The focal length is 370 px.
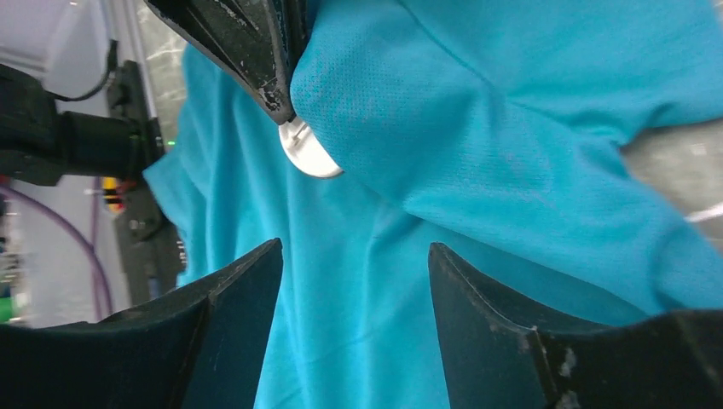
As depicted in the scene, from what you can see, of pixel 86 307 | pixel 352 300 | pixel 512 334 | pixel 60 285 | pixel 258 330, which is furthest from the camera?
pixel 60 285

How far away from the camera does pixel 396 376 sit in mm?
217

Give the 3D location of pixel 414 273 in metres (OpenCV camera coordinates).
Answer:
(0.026, 0.040, 0.210)

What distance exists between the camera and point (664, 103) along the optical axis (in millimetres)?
146

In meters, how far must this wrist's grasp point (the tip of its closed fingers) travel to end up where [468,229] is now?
0.05

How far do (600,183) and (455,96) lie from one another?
0.07 meters

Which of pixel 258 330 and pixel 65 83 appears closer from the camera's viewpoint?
pixel 258 330

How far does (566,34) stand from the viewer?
169 mm

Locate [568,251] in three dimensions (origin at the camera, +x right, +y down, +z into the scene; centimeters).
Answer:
(8.2, 2.0, 15.1)

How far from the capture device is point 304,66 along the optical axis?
0.15 meters

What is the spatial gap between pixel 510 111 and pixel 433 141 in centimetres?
4.2

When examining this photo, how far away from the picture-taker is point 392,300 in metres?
0.22

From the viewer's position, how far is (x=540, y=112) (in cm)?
17.2

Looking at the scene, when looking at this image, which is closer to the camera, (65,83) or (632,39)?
(632,39)

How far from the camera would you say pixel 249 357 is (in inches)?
4.28

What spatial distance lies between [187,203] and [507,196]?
0.911 ft

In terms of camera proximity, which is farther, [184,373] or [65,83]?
[65,83]

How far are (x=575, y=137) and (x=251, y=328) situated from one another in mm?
150

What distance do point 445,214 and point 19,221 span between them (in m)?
0.82

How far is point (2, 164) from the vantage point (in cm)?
29.9

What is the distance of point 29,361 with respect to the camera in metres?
0.04

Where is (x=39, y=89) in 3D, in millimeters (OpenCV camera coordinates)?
(-290, -100, 323)

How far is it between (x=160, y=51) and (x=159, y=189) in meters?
0.15

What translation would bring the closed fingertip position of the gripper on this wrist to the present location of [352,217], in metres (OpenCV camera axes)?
(-0.004, -0.009, 0.081)

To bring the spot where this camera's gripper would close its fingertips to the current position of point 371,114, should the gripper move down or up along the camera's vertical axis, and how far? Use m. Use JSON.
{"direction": "up", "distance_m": 0.056}

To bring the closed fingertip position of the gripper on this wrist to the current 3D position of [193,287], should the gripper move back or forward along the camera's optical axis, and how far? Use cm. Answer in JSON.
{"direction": "back", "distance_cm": 5.5}

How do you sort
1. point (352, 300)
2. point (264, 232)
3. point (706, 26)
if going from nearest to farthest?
point (706, 26), point (352, 300), point (264, 232)
